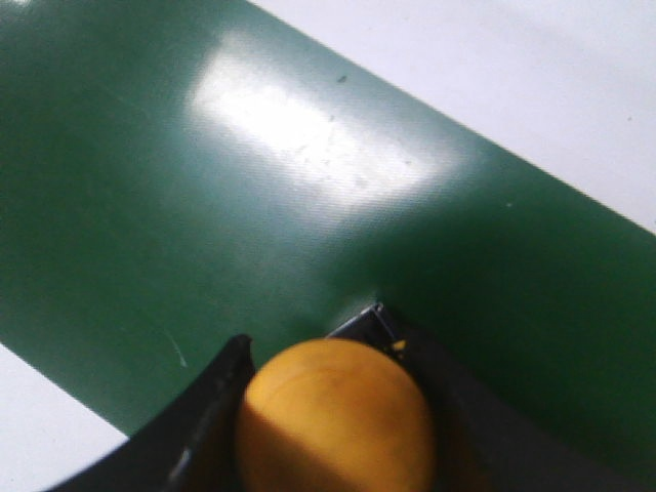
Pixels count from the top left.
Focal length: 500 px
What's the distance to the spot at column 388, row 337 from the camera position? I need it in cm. Somewhere near 13.5 centimetres.
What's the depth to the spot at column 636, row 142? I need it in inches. I'd say 8.5 inches.
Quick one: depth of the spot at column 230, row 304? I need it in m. Depth: 0.167 metres.
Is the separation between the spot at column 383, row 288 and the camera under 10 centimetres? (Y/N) N.
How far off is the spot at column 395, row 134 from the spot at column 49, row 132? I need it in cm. It's about 12.1 centimetres.
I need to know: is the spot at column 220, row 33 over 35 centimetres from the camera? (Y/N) N.
